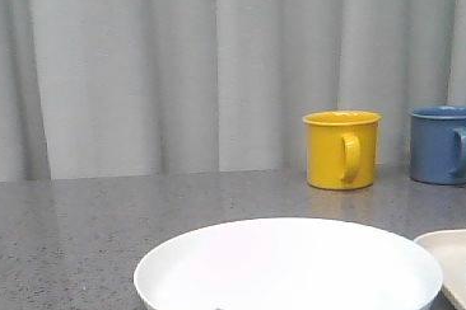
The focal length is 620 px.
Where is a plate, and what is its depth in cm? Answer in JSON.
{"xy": [318, 290], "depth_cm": 39.9}
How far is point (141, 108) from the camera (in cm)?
70.3
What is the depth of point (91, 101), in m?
0.70
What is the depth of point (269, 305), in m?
0.38
